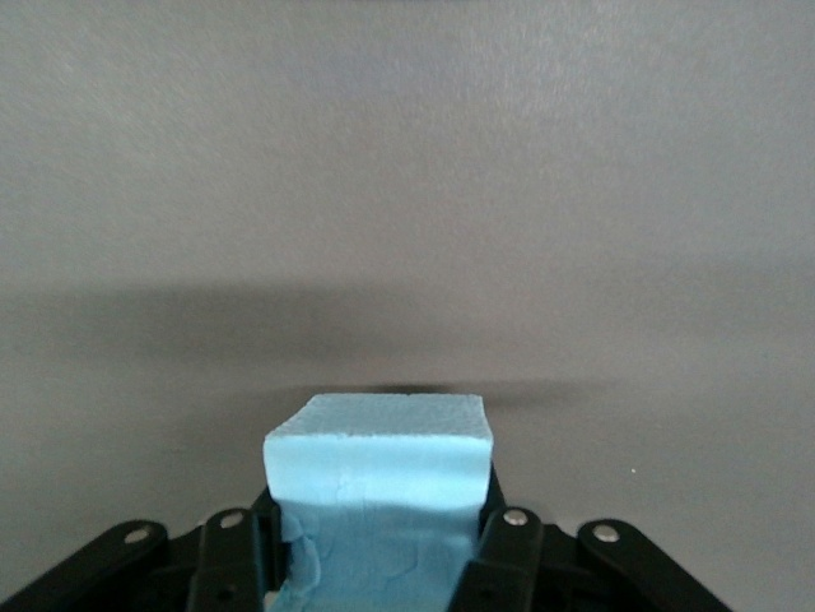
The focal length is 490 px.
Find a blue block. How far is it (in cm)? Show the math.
Position in the image: (377, 477)
Edge pixels: (279, 502), (483, 502)
Span in the image = 483 - 279 = 204 px
True span ≈ 5.0 cm
Distance from the camera = focal length × true span / span in the image = 490 × 5.0 / 204 = 12.0 cm
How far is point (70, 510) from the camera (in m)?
0.213
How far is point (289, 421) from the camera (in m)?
0.129
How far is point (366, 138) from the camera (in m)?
0.182
